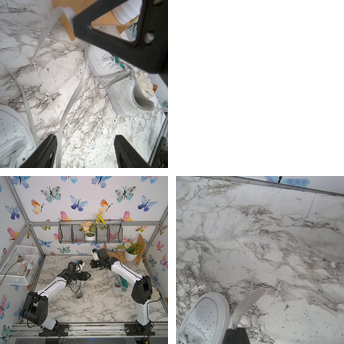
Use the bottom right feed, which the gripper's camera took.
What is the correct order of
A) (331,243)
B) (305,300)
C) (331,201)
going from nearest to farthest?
(305,300), (331,243), (331,201)

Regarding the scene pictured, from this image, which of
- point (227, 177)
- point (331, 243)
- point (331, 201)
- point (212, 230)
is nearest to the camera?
point (331, 243)

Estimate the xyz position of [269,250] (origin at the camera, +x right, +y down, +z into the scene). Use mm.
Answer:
(18, -21, 315)

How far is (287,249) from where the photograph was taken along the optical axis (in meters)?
0.31

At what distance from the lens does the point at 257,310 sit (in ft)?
0.91

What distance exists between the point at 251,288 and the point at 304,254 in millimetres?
129

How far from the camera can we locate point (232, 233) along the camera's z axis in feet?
1.12

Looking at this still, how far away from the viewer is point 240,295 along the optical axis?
0.29 meters

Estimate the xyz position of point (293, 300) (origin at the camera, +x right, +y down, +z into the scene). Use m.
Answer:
(0.063, 0.075, 0.277)

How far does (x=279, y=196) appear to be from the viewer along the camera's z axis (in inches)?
14.01

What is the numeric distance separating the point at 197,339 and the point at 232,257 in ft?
0.60

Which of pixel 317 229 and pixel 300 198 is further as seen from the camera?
pixel 300 198

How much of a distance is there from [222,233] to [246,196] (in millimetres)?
123

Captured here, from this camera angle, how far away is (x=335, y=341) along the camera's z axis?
0.25 m

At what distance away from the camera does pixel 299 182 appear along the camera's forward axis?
1.195 ft

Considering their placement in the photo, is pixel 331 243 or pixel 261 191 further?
pixel 261 191

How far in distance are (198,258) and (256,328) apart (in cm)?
22.3

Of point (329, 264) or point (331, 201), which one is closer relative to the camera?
point (329, 264)

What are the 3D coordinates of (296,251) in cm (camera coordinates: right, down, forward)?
(7.4, -1.6, 30.7)

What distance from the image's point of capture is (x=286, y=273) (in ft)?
0.97

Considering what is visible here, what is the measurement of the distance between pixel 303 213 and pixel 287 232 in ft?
0.18

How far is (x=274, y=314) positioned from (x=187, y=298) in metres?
0.22

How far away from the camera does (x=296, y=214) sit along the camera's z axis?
33.4 centimetres
